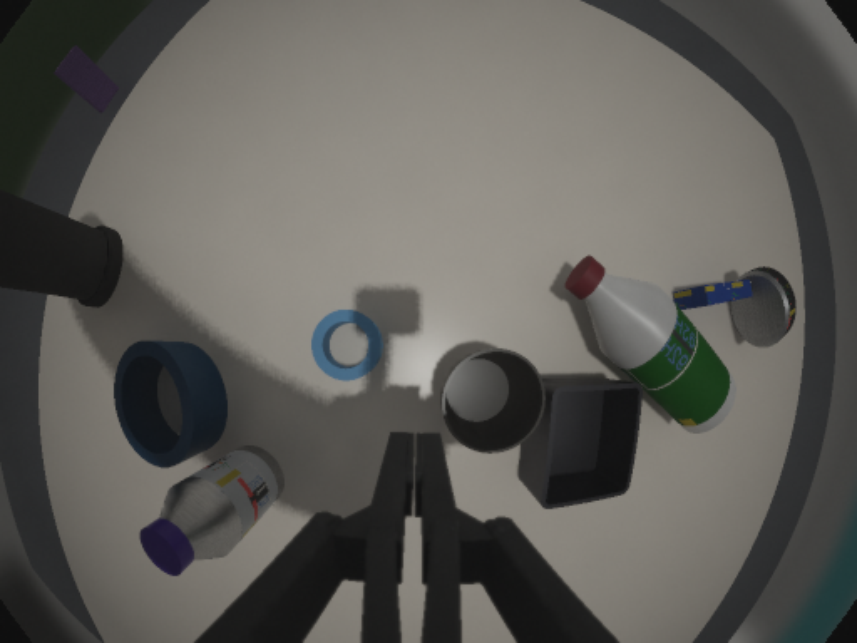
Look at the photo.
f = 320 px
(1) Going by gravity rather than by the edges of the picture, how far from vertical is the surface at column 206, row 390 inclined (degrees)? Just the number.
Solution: 0
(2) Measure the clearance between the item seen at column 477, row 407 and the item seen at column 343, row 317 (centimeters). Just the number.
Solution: 4.6
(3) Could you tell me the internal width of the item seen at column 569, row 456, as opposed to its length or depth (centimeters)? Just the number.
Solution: 6.8
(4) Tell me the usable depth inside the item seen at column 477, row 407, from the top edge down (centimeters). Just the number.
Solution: 4.9
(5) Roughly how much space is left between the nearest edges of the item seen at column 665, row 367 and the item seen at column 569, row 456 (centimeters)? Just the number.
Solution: 0.7
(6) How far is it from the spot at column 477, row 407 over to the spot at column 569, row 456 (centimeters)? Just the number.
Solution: 9.2
